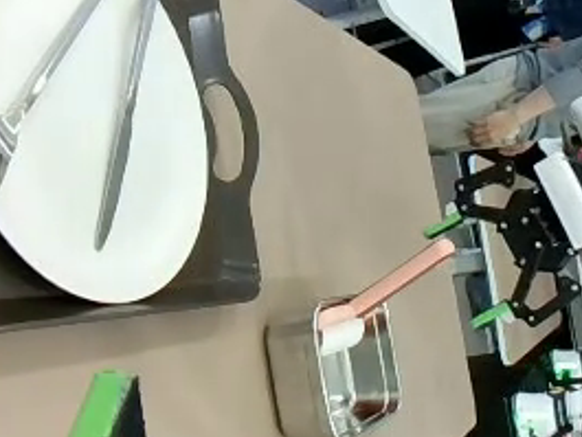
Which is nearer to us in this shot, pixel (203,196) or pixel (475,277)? pixel (203,196)
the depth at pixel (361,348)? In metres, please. about 0.815 m
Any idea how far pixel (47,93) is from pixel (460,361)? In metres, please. about 0.895 m
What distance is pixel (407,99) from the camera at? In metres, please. about 1.217 m
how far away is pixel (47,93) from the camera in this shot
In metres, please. about 0.479 m
